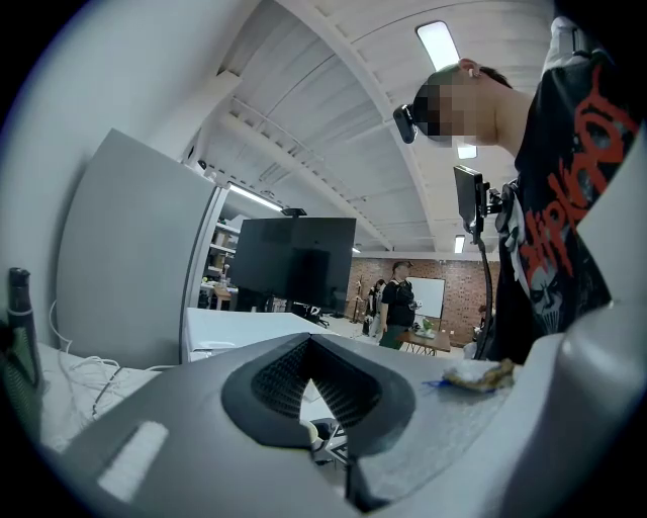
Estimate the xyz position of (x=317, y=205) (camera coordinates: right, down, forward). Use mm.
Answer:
(-168, -1228, 3537)

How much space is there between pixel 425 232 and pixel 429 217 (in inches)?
48.50

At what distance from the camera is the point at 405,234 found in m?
3.949

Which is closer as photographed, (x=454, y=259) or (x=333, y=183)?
(x=333, y=183)

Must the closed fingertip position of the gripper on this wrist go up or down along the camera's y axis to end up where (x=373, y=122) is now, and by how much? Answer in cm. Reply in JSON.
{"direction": "up", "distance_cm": 155.0}

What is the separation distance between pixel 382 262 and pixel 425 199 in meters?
2.844

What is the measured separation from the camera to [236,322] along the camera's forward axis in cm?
43.0

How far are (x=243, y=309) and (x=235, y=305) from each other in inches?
4.84

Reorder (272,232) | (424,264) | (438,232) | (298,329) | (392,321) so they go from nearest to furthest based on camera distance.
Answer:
(298,329) → (272,232) → (392,321) → (438,232) → (424,264)

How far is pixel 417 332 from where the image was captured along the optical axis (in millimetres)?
1753

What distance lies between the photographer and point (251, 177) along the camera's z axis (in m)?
2.782

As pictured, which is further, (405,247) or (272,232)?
(405,247)

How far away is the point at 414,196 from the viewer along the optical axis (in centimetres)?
242.7

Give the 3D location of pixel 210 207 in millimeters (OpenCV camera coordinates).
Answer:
(-464, -201, 521)

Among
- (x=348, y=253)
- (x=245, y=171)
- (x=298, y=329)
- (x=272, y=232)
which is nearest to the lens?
(x=298, y=329)

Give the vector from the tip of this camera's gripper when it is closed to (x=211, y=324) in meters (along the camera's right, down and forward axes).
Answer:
(-0.327, 0.136, 0.242)

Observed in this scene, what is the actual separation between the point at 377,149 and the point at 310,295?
1.962m

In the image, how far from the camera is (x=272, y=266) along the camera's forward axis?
51.95 inches

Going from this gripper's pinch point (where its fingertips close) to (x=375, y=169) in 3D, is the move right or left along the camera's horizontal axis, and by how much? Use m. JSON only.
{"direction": "right", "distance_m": 0.755}

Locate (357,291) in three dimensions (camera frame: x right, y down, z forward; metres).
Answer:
(1.074, 1.155, 4.931)

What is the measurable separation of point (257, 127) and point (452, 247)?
5235mm

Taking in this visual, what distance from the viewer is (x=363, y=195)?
279.1 cm

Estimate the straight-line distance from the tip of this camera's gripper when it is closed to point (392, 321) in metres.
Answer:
2.131

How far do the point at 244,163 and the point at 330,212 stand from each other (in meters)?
2.233

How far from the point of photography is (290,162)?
2045mm

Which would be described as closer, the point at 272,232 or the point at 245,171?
the point at 272,232

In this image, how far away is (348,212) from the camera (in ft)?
10.322
